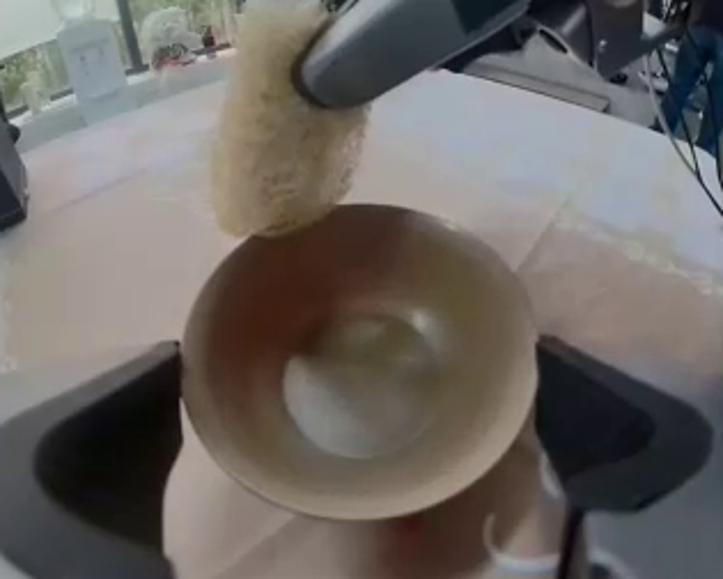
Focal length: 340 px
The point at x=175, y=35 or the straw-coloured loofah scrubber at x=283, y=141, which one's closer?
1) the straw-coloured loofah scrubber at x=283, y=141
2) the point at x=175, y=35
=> 1)
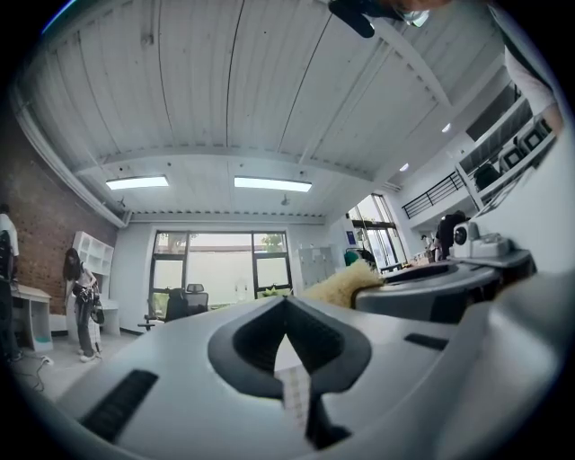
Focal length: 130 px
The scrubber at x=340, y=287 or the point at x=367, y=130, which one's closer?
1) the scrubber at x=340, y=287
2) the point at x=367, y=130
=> 1)
